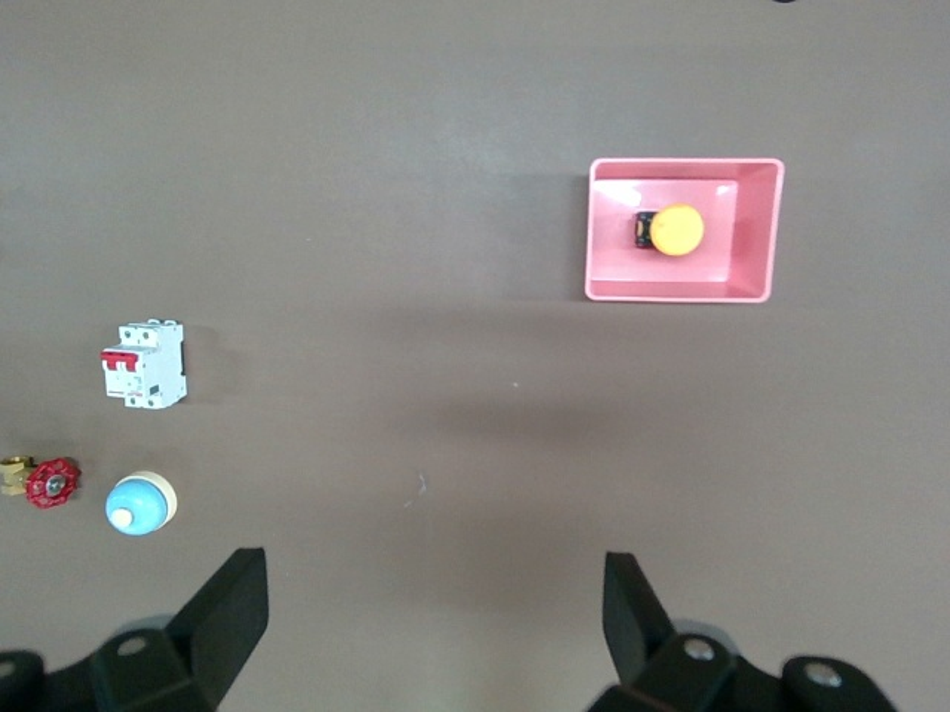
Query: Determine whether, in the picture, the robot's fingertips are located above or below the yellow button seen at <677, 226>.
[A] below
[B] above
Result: [A]
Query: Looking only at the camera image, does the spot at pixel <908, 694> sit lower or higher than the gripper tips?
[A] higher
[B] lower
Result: [B]
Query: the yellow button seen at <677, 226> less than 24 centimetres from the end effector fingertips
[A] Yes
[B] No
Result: [B]
